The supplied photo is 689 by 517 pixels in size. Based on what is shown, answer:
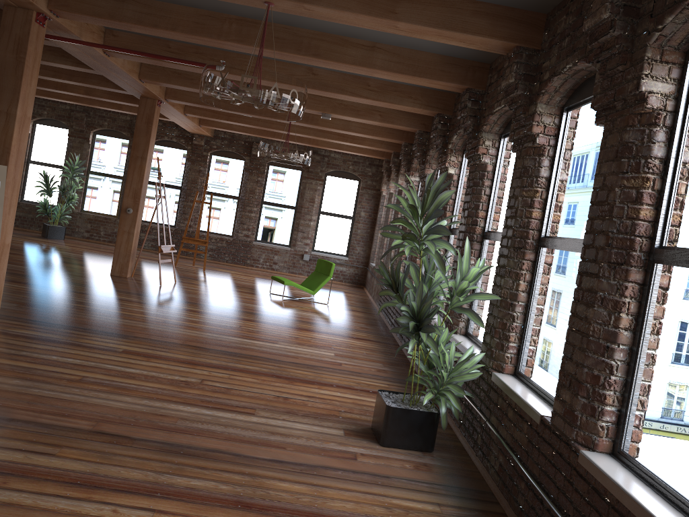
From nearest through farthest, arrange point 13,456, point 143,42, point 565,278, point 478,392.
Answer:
point 13,456, point 565,278, point 478,392, point 143,42

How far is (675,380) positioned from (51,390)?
4049mm

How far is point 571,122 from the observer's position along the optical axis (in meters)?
4.26

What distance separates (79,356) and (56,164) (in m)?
11.2

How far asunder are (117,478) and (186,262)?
11.1 meters

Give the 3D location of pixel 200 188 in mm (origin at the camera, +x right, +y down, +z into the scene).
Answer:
(-3617, -1077, 15010)

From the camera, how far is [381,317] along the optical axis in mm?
10711

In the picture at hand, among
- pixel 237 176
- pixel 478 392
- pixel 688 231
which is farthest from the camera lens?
pixel 237 176

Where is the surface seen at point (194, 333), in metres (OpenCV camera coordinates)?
(-1.76, 1.20, 6.97)

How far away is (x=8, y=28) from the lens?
5.72 metres

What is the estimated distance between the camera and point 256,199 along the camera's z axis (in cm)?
1505

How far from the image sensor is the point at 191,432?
407cm

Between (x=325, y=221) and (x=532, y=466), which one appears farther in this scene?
(x=325, y=221)

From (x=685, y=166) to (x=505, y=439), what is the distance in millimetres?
2095

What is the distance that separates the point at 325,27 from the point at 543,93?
2345 millimetres

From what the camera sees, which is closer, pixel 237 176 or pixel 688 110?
pixel 688 110

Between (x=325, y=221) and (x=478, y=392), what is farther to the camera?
(x=325, y=221)

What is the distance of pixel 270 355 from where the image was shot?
21.6ft

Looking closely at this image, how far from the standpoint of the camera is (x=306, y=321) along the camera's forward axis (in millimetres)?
9034

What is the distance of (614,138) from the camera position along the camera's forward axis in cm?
315

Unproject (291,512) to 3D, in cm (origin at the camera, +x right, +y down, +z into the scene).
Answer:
(-29, 152, 322)

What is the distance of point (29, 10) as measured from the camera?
572 centimetres

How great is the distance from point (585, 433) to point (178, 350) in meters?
4.26
